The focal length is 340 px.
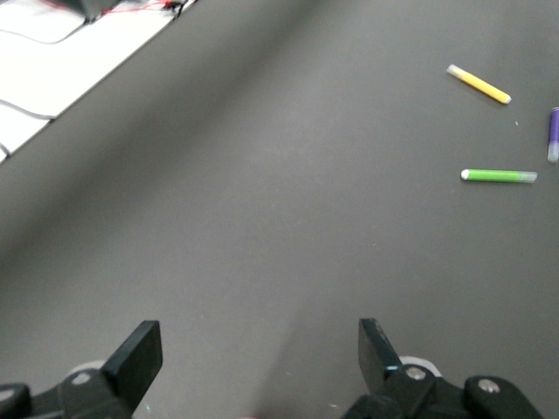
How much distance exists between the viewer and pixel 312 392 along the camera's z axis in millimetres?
397

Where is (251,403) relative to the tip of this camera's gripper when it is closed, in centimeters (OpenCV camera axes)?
(-2.4, 15.5, 22.0)

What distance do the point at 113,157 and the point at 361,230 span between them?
15.07 inches

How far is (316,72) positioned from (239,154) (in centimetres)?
24.0

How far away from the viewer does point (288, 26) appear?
681 mm

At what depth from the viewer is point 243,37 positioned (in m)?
0.649

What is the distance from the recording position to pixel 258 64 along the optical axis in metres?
0.623

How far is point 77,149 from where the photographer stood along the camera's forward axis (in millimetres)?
502

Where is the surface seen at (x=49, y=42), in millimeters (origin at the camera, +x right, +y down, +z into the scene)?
(-407, -299, 586)

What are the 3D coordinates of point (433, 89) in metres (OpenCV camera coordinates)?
(0.293, -0.240, 0.651)

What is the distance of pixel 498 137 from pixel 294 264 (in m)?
0.459

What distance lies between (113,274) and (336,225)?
0.307 m

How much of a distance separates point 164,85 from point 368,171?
0.372 m

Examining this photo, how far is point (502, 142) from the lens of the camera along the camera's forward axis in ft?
2.004

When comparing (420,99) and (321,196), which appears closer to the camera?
(321,196)

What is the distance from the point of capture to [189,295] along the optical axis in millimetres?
428

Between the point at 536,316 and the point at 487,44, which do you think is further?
the point at 487,44

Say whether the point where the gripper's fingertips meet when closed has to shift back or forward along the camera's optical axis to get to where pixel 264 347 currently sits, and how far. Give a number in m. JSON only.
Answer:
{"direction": "forward", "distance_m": 0.247}

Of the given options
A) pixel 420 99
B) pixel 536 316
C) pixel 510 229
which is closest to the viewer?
pixel 536 316

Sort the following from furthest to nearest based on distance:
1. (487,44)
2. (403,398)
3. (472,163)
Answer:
(487,44) → (472,163) → (403,398)

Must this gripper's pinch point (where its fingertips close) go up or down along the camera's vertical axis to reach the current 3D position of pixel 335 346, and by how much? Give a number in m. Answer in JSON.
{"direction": "down", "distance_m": 0.105}

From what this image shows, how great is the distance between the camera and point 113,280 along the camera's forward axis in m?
0.425

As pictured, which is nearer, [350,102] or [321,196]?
[321,196]

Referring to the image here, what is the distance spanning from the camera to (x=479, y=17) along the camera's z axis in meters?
0.777

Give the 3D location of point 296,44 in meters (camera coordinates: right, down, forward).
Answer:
(0.028, -0.332, 0.660)

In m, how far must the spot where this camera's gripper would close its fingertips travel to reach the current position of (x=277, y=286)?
0.284

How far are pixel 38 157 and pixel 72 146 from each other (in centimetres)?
4.6
